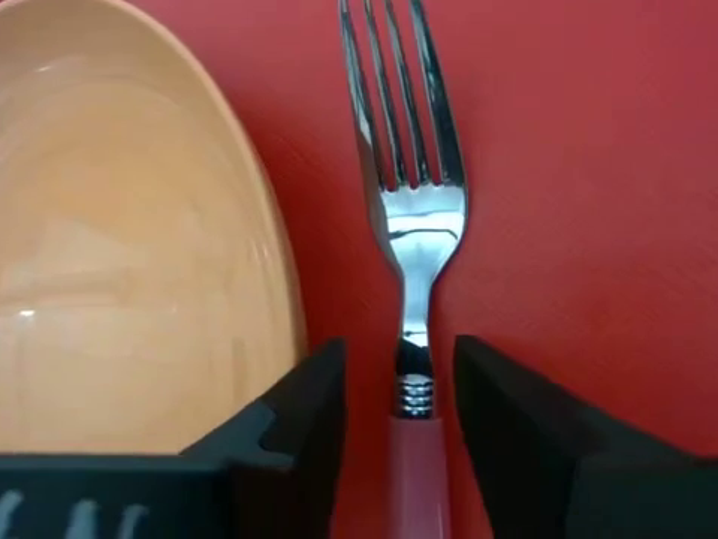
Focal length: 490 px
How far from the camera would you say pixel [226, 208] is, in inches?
5.7 inches or so.
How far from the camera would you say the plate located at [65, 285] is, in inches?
7.1 inches or so.
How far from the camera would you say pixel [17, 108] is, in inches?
7.1 inches or so.
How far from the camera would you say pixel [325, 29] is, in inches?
6.0 inches or so.
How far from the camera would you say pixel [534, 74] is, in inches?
4.9 inches or so.
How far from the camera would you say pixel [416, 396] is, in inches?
4.8 inches or so.
